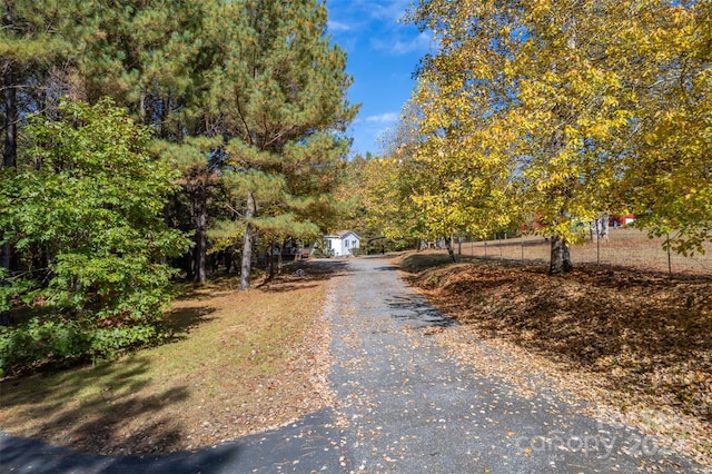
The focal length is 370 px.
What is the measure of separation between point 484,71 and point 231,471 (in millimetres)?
8154

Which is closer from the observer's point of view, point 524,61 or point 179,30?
point 524,61

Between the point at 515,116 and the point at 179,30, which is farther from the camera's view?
the point at 179,30

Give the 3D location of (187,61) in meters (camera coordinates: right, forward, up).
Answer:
(-6.44, 14.20, 6.69)

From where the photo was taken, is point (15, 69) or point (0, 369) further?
point (15, 69)

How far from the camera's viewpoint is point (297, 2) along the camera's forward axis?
15875mm

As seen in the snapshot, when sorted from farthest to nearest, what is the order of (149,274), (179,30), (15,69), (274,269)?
1. (274,269)
2. (179,30)
3. (15,69)
4. (149,274)

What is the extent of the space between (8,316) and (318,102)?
12.0 meters

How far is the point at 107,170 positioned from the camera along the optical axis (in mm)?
8664

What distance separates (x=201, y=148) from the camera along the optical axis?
14766 millimetres

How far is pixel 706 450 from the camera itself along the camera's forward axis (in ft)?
12.9

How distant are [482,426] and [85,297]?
801 centimetres

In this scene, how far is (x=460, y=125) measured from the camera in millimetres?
9156

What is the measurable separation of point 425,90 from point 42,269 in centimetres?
1038

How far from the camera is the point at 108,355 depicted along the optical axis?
328 inches

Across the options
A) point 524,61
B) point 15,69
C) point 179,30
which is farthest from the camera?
point 179,30

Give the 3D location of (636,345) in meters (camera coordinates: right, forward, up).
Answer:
(4.81, 6.36, -1.86)

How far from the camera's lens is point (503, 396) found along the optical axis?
5352mm

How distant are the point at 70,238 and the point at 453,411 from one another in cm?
829

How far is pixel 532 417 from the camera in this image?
471 cm

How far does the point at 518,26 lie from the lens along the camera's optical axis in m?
9.76

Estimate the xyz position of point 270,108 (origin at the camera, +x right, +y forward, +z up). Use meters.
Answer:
(-3.18, 13.88, 4.80)

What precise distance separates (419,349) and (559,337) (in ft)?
9.37
